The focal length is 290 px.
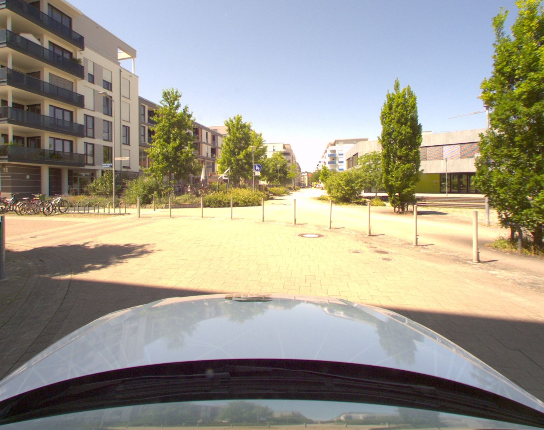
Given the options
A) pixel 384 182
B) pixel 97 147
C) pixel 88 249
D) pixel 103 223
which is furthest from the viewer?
pixel 97 147

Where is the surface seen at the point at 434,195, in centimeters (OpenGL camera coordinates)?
(2061, 269, -3905)

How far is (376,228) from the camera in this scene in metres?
10.1

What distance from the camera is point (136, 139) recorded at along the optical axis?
3402 cm

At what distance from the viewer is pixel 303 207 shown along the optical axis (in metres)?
19.0

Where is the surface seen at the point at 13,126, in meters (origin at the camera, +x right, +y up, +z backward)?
(-20.15, 6.70, -19.72)

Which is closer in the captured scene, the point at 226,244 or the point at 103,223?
the point at 226,244

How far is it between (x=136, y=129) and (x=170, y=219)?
2733 cm

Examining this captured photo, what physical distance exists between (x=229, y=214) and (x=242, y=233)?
17.3 feet

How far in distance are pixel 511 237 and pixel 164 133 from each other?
66.9ft

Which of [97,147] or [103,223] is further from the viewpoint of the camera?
[97,147]

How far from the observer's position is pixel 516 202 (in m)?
6.52

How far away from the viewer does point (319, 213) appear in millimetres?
15037

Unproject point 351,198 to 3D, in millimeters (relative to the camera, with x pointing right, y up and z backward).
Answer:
(5925, 1316, -22474)

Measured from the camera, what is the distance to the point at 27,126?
66.4ft

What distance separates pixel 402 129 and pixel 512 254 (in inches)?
375

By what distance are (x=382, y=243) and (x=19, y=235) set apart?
11.3 meters

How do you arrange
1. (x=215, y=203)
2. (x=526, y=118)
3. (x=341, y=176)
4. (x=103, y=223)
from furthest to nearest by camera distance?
1. (x=341, y=176)
2. (x=215, y=203)
3. (x=103, y=223)
4. (x=526, y=118)

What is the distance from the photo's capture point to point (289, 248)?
6.97 metres

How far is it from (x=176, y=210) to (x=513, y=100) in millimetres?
14811

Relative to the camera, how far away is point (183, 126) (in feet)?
67.5

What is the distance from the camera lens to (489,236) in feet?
28.8

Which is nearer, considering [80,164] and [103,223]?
[103,223]
